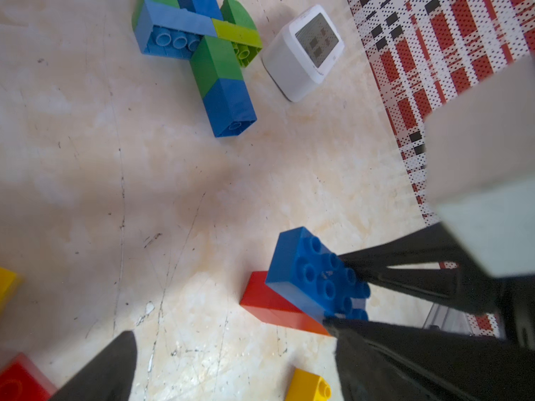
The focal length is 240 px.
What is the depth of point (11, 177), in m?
0.14
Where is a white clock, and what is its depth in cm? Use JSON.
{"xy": [304, 50], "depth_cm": 28.1}
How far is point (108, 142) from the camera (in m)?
0.17
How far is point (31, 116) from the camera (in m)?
0.15
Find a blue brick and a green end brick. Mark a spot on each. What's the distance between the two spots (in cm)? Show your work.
Blue brick: pixel (311, 278), depth ≈ 12.2 cm
Green end brick: pixel (214, 64), depth ≈ 21.1 cm
Gap across the image ≈ 16.4 cm
Depth gap = 21.1 - 12.2 = 8.9 cm
Straight-line distance = √(gap across the image² + depth gap²) = √(16.4² + 8.9²) = 18.7 cm
